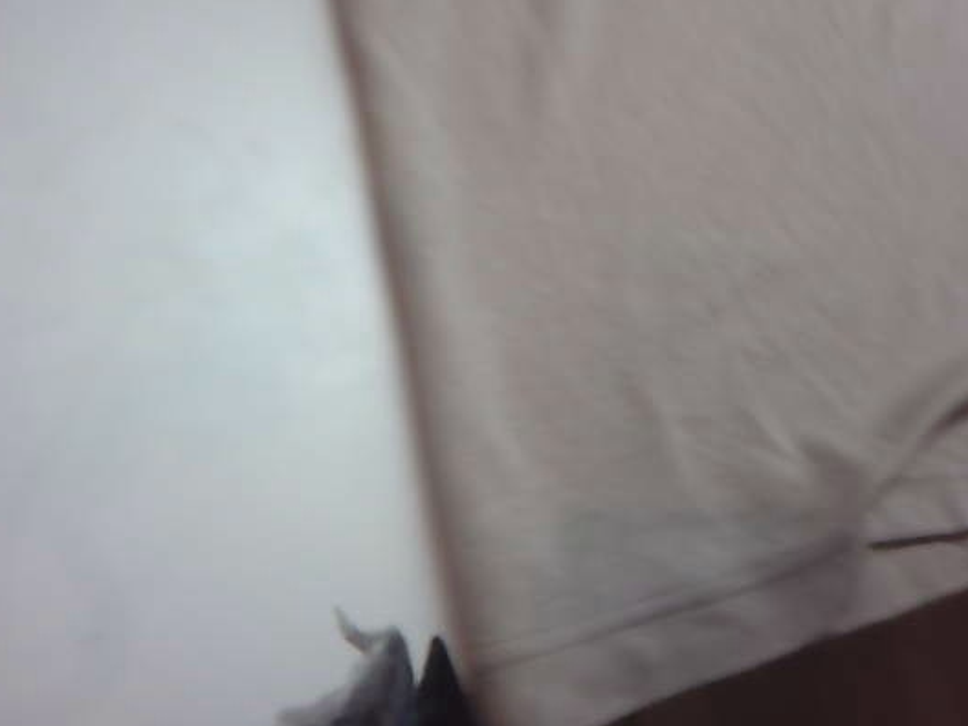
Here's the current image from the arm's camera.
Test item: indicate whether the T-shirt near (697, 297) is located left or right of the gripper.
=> right
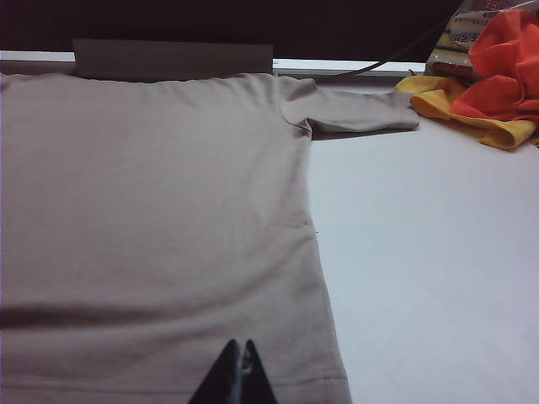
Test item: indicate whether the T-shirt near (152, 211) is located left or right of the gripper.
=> left
